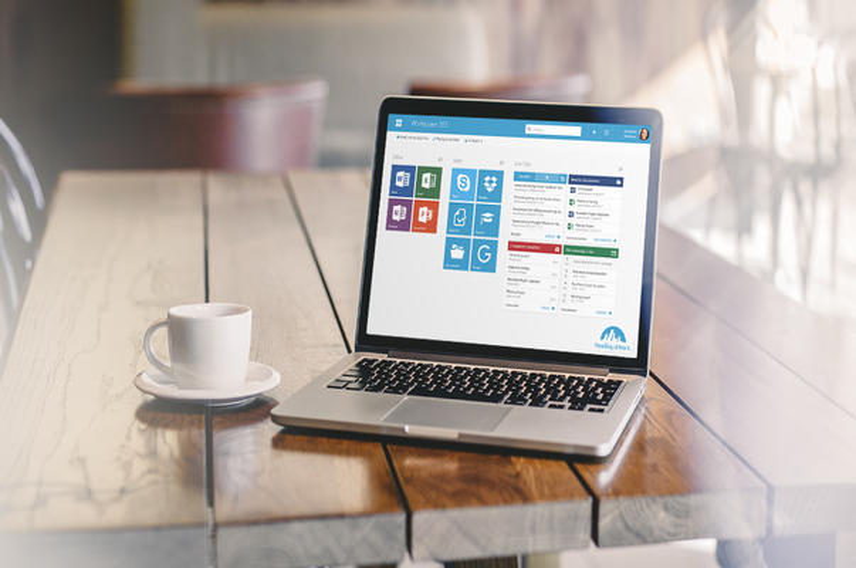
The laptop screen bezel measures 0.29 metres across.
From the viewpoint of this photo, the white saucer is 1.26 metres away.
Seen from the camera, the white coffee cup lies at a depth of 1.26 metres.
